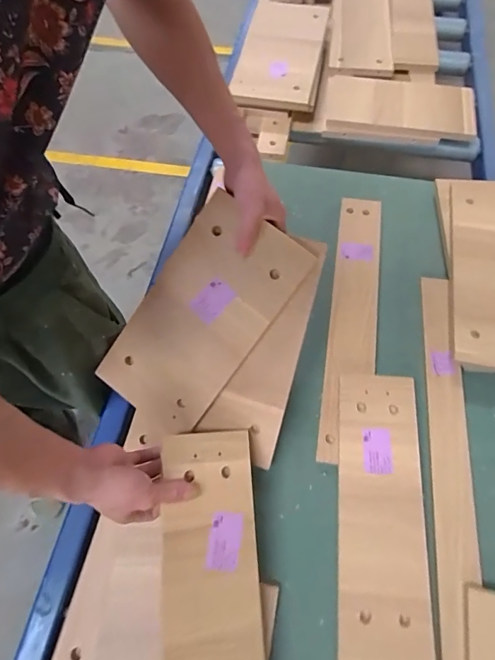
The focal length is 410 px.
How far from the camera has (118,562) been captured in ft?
1.898

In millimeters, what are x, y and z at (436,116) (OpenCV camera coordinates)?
(433, -490, 867)

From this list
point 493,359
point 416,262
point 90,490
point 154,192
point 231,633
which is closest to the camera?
point 90,490

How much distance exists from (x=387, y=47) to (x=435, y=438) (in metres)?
0.950

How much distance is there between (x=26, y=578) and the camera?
1.161 metres

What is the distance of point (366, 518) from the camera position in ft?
1.895

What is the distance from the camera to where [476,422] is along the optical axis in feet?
2.118

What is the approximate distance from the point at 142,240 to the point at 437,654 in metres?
1.399

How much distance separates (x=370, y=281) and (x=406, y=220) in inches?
6.81

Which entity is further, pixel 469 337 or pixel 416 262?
pixel 416 262

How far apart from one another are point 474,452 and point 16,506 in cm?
116.4

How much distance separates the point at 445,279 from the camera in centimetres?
70.9

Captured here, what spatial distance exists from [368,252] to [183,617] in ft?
1.994

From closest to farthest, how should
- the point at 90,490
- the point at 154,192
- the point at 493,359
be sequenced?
1. the point at 90,490
2. the point at 493,359
3. the point at 154,192

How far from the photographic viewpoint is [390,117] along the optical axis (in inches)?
34.66

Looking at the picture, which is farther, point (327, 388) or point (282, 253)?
point (327, 388)

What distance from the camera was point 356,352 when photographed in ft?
2.189

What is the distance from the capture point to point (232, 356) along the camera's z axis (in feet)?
1.913

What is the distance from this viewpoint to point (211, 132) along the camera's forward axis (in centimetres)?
49.8

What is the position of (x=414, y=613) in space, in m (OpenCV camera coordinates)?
(0.210, 0.346, 0.537)

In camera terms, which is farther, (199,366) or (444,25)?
(444,25)

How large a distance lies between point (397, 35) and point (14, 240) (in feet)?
3.573

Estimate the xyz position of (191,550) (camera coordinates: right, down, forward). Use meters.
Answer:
(-0.062, 0.252, 0.520)
